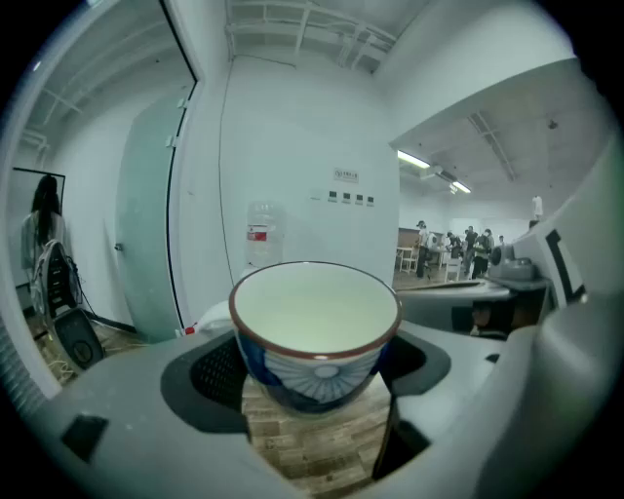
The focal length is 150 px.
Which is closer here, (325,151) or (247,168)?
(247,168)

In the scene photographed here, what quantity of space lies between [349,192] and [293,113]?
0.901 meters

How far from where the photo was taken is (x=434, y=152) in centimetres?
294.6

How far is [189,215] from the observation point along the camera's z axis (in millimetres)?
878

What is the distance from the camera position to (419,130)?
40.95 inches

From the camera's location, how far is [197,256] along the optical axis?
0.984 metres

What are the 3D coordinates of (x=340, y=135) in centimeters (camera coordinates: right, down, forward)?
(26.6, -108.8, 118.7)

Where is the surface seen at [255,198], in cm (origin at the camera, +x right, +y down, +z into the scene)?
(-44.4, -40.0, 107.0)

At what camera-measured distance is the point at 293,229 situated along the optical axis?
1188 mm

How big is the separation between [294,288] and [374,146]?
1.778 meters

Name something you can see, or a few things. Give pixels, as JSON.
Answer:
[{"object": "cup", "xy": [315, 335]}]

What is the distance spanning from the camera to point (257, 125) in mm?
977

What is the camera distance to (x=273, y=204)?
0.925 metres

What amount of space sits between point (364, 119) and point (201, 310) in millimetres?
2427

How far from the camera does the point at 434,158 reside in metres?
3.112

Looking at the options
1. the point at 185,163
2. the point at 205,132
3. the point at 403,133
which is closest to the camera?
the point at 185,163

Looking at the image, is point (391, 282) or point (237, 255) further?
point (391, 282)

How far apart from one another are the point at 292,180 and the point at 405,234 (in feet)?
13.988
